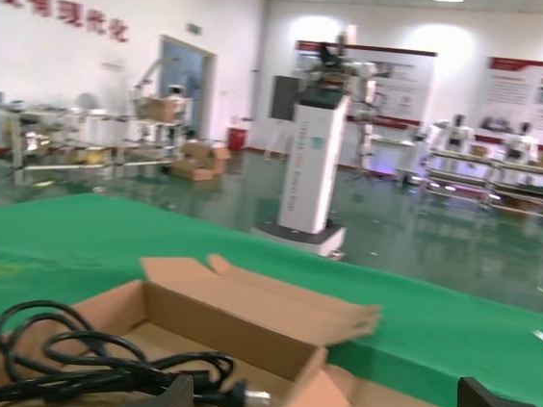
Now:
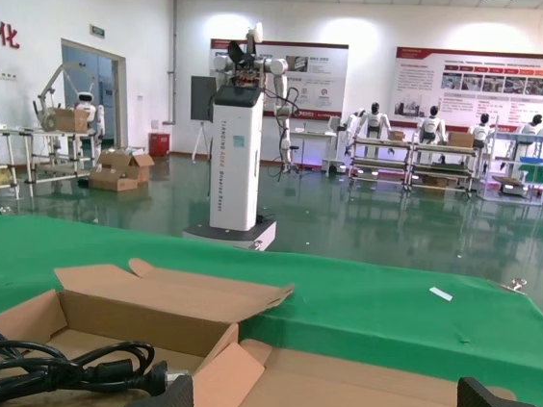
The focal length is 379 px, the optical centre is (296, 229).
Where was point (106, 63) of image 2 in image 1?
[198, 59]
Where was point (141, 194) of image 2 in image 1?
[214, 185]
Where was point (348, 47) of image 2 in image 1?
[436, 55]
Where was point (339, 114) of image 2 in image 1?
[418, 123]
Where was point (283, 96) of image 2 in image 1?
[367, 101]
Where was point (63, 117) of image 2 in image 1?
[154, 107]
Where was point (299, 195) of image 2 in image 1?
[368, 203]
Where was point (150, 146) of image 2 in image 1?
[228, 140]
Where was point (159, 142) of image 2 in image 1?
[236, 137]
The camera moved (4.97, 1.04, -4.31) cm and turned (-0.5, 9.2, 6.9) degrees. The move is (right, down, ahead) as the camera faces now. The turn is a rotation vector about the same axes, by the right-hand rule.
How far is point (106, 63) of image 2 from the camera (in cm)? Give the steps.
Match in image 1: (198, 59)
Lens distortion: small
With the camera's turn undone = (198, 59) rotated by (0.5, -9.2, -6.9) degrees = (107, 62)
Disparity in x = 107 - 106 = 1 px, too small to triangulate
Estimated depth ≈ 583.3 cm
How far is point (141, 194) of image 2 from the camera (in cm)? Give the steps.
Match in image 1: (214, 185)
Lens distortion: small
With the camera's turn undone = (214, 185) rotated by (0.5, -9.2, -6.9) degrees = (142, 194)
Disparity in x = 142 - 141 = 1 px, too small to triangulate
Estimated depth ≈ 453.9 cm
